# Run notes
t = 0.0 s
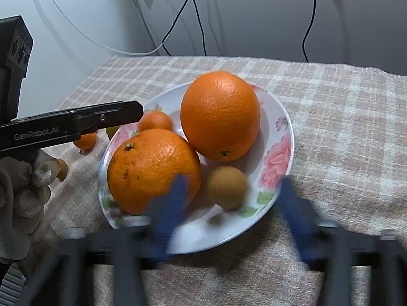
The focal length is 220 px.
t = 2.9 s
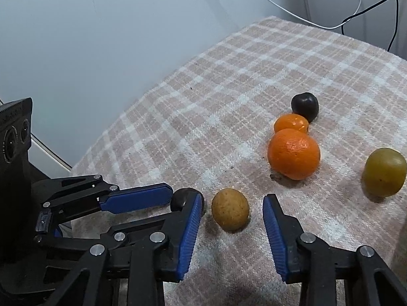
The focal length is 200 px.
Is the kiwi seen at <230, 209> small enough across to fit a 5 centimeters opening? yes
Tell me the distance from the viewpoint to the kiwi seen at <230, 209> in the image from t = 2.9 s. 12.4 centimeters
